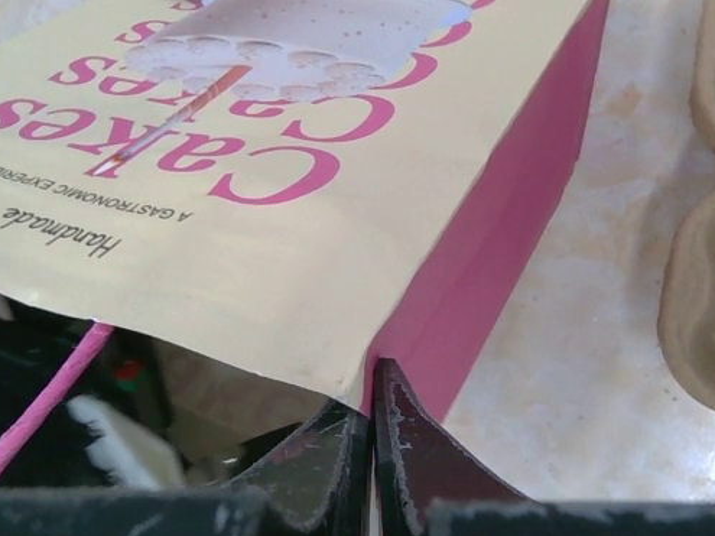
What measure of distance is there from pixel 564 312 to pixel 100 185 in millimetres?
267

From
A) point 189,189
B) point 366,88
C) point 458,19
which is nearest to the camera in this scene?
point 189,189

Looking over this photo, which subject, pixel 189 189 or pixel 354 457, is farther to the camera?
pixel 189 189

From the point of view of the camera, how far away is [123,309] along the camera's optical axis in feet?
0.440

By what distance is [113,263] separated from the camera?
145 mm

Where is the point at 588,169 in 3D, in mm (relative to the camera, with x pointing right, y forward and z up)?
(132, 349, 56)

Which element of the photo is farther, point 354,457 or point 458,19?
point 458,19

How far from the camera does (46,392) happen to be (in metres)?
0.146

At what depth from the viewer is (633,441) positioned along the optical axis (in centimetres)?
33.4

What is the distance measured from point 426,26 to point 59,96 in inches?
4.72

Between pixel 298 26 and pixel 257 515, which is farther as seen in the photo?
pixel 298 26

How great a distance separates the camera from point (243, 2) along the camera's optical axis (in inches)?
9.46

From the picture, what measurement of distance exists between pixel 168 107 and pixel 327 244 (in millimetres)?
81

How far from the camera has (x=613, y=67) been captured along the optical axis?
1.135ft

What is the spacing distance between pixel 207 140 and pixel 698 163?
27.2cm

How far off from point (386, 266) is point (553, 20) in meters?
0.125

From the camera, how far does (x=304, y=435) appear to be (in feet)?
0.314

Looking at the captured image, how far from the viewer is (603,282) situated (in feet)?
1.127

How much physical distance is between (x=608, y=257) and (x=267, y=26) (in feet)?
0.736

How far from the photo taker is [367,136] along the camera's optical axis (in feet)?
0.555

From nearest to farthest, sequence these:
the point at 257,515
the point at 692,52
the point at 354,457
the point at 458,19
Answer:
1. the point at 257,515
2. the point at 354,457
3. the point at 458,19
4. the point at 692,52

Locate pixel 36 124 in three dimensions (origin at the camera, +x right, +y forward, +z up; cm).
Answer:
(-9.4, 18.9, 4.2)

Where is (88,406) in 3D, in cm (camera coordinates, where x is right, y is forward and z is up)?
(-6.9, 16.4, -3.6)
